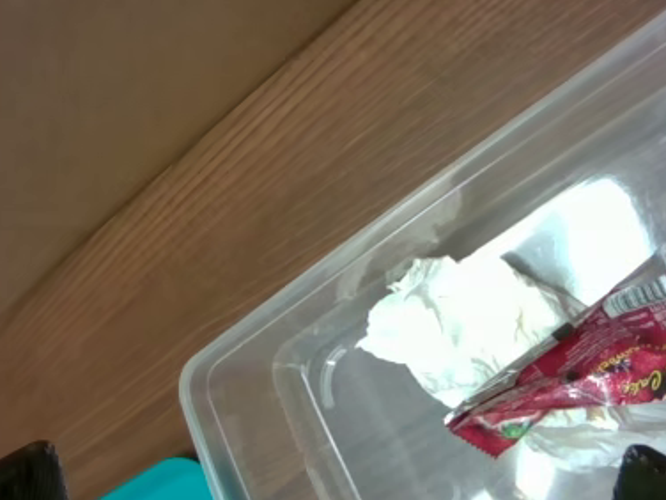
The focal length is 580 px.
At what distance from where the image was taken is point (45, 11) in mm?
294

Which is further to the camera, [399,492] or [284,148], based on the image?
[284,148]

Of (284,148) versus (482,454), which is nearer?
(482,454)

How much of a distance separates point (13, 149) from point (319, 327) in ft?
0.742

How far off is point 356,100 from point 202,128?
0.125 m

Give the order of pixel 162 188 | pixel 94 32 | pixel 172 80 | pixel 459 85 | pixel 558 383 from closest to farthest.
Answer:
pixel 558 383
pixel 94 32
pixel 459 85
pixel 172 80
pixel 162 188

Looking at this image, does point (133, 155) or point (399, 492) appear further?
point (133, 155)

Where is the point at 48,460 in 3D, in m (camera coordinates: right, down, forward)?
(-0.045, 0.034, 0.091)

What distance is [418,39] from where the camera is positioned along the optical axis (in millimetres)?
367

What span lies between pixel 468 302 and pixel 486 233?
47 mm

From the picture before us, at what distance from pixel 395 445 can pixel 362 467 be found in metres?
0.028

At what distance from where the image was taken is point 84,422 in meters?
0.488

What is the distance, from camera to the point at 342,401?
366 mm

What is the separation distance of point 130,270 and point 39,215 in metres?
0.080

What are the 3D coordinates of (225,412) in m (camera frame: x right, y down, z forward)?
(-0.058, 0.088, 0.310)

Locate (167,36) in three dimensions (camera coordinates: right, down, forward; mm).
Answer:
(-99, -127, 345)

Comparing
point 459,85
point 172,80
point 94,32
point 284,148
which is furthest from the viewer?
point 284,148

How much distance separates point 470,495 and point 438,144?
0.207 metres

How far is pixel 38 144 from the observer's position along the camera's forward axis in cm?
37.5

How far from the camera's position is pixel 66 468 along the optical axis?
49.4cm

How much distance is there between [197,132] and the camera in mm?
439

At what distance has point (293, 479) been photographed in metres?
0.381

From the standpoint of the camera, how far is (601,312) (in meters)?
0.268
